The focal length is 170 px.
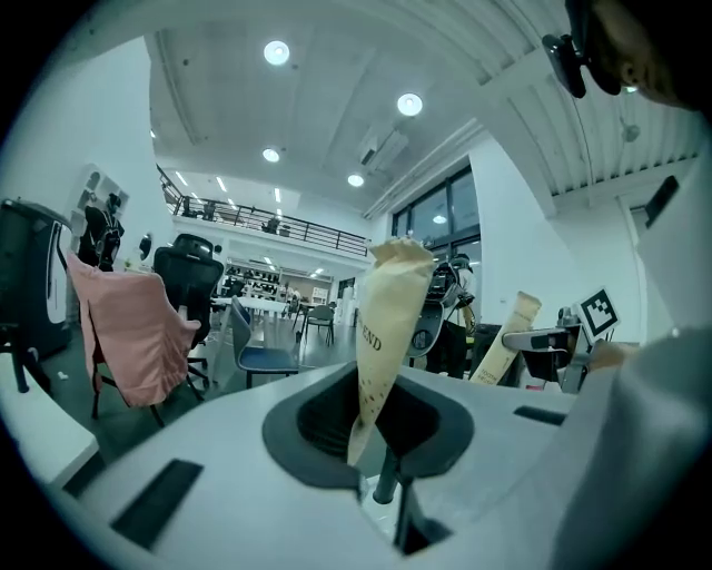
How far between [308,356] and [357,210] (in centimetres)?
593.5

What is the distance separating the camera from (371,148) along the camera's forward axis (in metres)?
3.48

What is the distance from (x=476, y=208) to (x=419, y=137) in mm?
2513

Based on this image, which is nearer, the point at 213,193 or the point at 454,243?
the point at 454,243

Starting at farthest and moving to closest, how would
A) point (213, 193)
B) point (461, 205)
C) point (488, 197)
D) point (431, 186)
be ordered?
point (213, 193), point (431, 186), point (461, 205), point (488, 197)

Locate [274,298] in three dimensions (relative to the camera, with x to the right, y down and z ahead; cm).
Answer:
(-274.9, 55.7, 510.8)

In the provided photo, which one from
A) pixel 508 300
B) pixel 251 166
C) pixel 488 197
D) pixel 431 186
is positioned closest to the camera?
pixel 508 300

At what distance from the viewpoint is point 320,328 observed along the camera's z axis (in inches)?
179.78

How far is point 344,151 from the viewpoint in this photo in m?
4.54

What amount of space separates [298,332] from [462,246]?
149.76 inches

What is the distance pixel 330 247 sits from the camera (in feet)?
19.13

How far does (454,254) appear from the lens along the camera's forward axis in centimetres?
346.7

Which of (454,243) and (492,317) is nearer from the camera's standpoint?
(492,317)

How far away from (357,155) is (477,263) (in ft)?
14.82

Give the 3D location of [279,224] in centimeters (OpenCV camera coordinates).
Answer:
(-286.3, -209.4, 558.9)

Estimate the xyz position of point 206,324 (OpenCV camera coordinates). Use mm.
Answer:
(-1237, 347, 1064)

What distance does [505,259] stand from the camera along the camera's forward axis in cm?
214.3

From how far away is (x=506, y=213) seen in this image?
2136 millimetres

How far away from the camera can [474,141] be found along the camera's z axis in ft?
8.72

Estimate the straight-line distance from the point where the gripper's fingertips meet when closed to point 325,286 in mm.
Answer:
7393

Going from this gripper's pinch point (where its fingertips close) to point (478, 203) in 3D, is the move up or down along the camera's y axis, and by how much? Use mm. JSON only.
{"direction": "up", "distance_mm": 1556}

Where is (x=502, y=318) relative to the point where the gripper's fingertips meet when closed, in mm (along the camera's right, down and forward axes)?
(2179, 513, 1955)

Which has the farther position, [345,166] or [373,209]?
[373,209]

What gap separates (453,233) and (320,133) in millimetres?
4644

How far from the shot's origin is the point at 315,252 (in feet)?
18.66

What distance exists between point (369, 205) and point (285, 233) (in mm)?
3519

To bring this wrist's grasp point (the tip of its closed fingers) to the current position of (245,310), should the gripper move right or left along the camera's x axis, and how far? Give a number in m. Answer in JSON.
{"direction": "left", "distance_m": 0.867}
